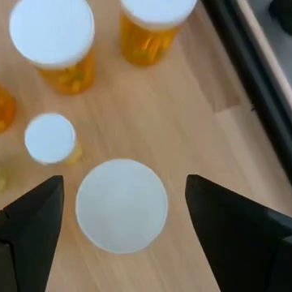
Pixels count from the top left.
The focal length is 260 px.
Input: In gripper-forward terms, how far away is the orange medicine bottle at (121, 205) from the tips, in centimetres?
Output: 1.2 cm
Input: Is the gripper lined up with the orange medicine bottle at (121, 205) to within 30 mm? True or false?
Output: true
